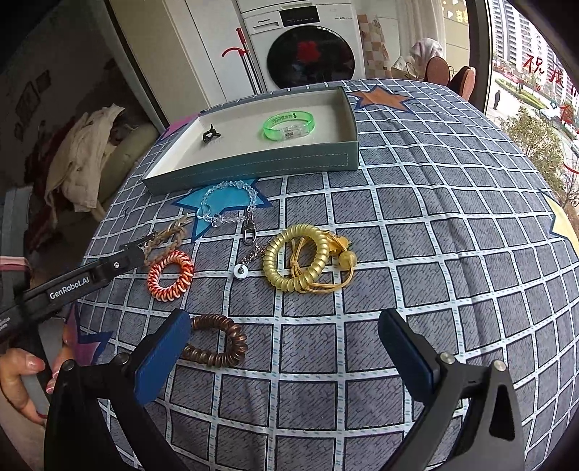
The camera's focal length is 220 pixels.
### Need depth of the surface at (x=346, y=288) from the camera. (Unit: cm) Return JSON.
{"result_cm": 15.1}

### Is the surface at (x=110, y=352) or the surface at (x=455, y=295) the nearer one? Return JSON.
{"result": "surface at (x=455, y=295)"}

### How far away does the surface at (x=219, y=74) sit from the point where this was shot (cm)? Return JSON.
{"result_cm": 99.0}

### The surface at (x=235, y=64) — depth (cm)? Return JSON.
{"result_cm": 94.6}

### From the viewpoint of this shot, is the surface at (x=184, y=198) under 50 cm away? Return JSON.
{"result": true}

### Say how far the surface at (x=203, y=187) is from the surface at (x=455, y=295). (Unit: cm) Return JSON.
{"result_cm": 28.8}

### From where this photo was taken, how far away is the surface at (x=203, y=187) (cm)? Return JSON.
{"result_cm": 26.4}

